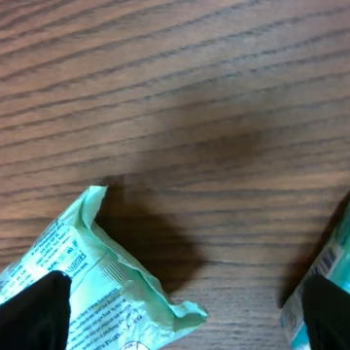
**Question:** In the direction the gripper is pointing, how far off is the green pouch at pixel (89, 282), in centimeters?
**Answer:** About 2.3 cm.

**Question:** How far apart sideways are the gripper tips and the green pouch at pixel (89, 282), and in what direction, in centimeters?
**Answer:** 4.1 cm left.

